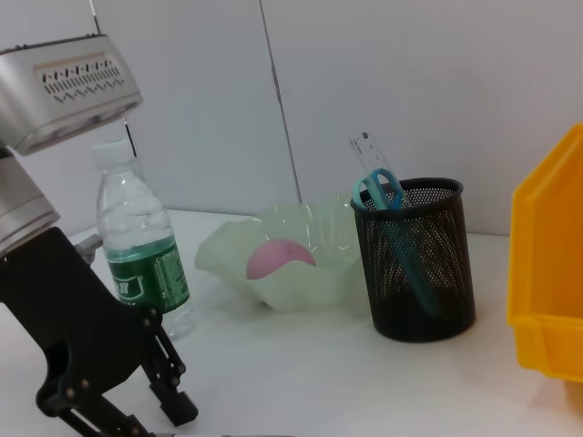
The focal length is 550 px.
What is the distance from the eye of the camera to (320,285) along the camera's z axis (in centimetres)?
46.9

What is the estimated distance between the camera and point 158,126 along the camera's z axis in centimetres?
93.5

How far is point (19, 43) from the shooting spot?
867 millimetres

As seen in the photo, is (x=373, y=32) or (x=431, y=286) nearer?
(x=431, y=286)

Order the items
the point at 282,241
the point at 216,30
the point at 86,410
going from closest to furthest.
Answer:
the point at 86,410 < the point at 282,241 < the point at 216,30

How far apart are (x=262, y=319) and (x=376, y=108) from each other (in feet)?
0.923

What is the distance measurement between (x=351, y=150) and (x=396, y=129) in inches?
2.86

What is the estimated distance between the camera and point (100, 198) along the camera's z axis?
0.465m

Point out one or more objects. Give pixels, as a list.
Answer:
- clear ruler (364, 147)
- water bottle (137, 244)

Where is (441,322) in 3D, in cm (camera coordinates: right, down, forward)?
(10.6, 7.6, 40.9)

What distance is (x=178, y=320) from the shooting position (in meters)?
0.490

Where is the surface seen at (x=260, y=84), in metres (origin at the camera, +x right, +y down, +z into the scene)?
(-0.049, -0.182, 0.740)

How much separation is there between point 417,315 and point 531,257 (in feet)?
0.401

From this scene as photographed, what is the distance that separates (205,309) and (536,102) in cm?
37.2

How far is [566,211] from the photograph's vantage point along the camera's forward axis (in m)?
0.363

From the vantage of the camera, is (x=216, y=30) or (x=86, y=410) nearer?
(x=86, y=410)

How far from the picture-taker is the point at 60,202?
938mm

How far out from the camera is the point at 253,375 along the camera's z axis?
0.415 metres
